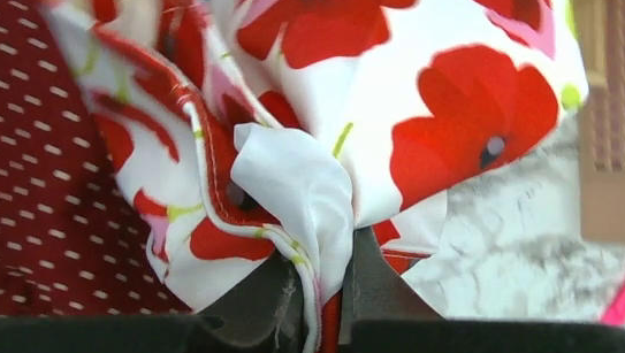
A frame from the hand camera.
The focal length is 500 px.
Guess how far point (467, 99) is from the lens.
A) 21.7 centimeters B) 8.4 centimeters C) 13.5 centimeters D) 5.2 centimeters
C
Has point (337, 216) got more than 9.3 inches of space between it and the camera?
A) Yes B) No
B
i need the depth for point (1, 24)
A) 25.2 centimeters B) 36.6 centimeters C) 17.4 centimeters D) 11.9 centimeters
A
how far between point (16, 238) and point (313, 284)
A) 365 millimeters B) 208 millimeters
B
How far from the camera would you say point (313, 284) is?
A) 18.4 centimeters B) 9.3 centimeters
B
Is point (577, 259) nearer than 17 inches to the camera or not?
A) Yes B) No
B
